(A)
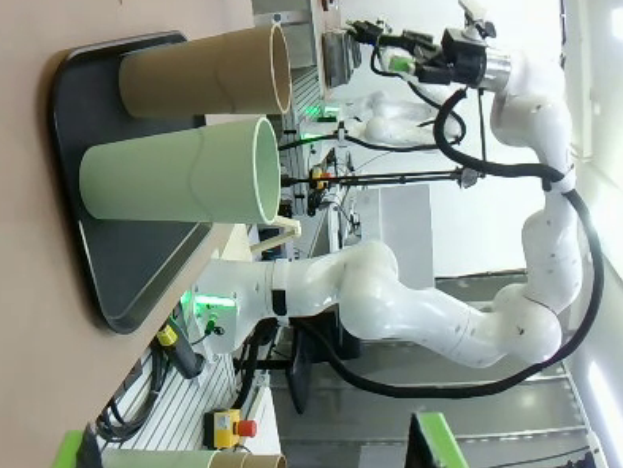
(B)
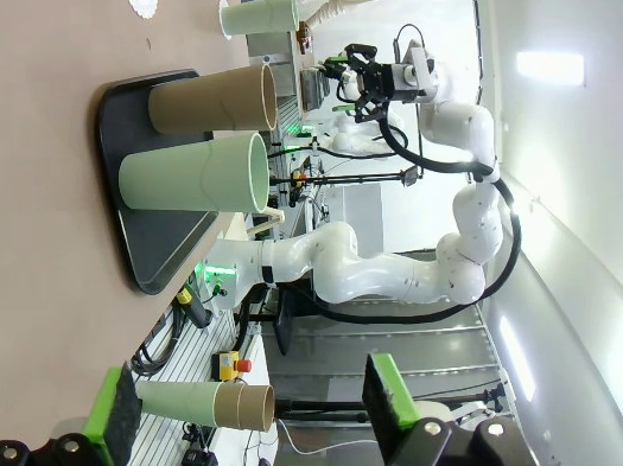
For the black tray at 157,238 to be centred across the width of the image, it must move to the right.
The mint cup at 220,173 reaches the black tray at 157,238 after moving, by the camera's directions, 0.10 metres left, 0.07 metres down and 0.18 metres forward.
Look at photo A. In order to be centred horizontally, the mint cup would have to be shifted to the right.
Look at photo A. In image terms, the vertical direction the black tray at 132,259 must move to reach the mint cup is up.
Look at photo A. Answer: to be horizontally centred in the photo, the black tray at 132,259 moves right.
